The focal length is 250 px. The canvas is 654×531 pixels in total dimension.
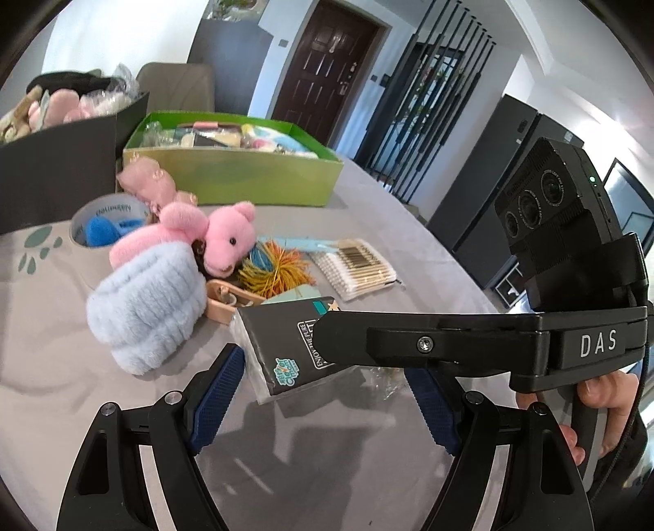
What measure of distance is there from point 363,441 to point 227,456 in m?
0.090

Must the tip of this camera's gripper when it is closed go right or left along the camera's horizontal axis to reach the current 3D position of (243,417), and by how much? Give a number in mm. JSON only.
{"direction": "left", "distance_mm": 49}

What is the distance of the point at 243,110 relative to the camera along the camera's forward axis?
102.3 cm

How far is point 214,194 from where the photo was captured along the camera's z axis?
0.252 meters

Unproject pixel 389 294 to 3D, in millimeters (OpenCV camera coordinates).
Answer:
(70, 16, 263)

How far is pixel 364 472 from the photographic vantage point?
0.418 feet

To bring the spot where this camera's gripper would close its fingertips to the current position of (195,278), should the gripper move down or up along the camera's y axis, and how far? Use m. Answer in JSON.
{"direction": "up", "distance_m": 0.035}

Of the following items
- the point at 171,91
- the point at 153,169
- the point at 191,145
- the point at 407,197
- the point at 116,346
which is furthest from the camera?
the point at 407,197

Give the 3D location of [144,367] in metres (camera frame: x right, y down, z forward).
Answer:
(-0.104, 0.051, 0.112)

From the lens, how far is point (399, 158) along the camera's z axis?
2196 mm

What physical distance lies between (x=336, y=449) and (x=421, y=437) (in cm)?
7.3

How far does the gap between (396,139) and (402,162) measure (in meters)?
0.241

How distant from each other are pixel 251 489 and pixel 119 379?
4.09 inches

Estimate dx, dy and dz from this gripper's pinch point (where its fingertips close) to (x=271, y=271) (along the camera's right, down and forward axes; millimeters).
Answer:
(-39, -40, 56)

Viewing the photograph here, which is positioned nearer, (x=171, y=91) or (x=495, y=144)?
(x=171, y=91)

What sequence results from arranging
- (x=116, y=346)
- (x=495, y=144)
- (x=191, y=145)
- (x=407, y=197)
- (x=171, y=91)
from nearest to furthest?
(x=116, y=346)
(x=191, y=145)
(x=171, y=91)
(x=495, y=144)
(x=407, y=197)

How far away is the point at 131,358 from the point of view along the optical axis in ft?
0.345

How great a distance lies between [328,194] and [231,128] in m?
0.171

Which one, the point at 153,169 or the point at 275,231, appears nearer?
the point at 153,169

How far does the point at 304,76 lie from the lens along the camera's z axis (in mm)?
2013

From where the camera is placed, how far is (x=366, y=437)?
0.481ft

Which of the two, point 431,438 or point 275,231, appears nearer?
point 431,438

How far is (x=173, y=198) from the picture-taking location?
0.157 metres

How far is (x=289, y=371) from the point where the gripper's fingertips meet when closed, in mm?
30

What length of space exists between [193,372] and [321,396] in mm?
88

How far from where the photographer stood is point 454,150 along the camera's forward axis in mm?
1984

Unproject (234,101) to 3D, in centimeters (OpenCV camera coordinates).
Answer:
(-44.3, -87.6, 95.8)
